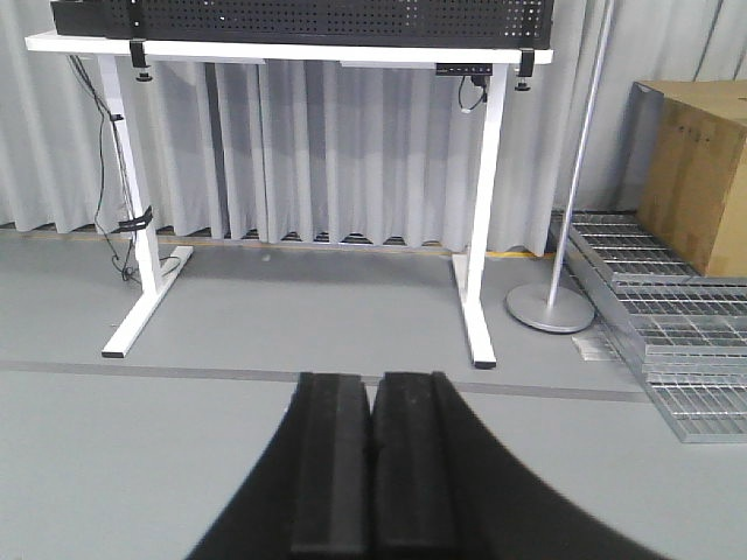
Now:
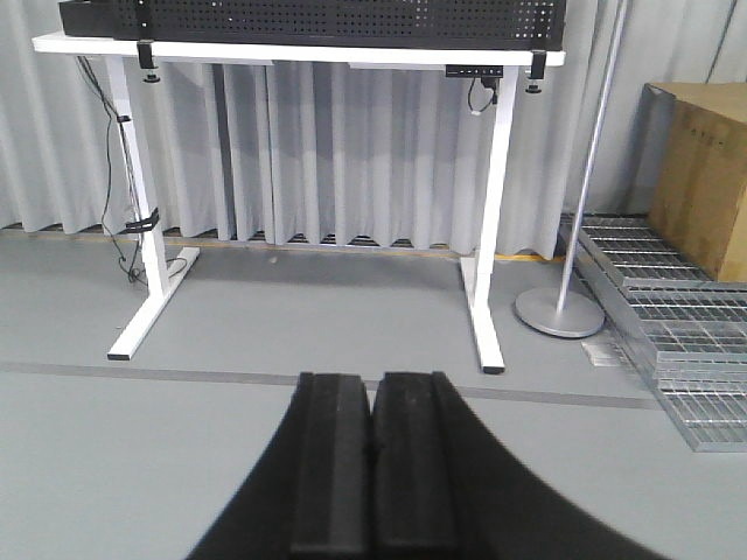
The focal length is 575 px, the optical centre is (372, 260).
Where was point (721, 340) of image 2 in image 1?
[709, 333]
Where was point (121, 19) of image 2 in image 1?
[114, 18]
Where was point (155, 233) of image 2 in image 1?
[149, 232]
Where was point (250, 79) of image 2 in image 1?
[242, 78]
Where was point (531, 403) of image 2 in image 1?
[522, 396]
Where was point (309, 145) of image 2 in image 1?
[302, 143]
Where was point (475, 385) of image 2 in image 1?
[467, 380]
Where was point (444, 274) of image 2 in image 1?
[436, 271]
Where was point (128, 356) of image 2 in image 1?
[123, 354]
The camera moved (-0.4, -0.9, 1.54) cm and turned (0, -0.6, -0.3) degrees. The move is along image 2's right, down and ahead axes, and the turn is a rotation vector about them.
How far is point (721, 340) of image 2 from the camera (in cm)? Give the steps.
In image 1: (709, 333)
Lens distortion: small
Without the rotation = (709, 333) rotated by (0, 0.6, 0.3) degrees = (717, 335)
Shift in y = 335 - 340 = -5 px, too small to triangulate
Depth ≈ 157.9 cm
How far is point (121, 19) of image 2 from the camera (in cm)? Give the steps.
In image 1: (114, 18)
Lens distortion: small
Without the rotation = (114, 18) rotated by (0, 0.6, 0.3) degrees = (122, 18)
Shift in x = 122 - 121 = 1 px, too small to triangulate
Depth ≈ 127.7 cm
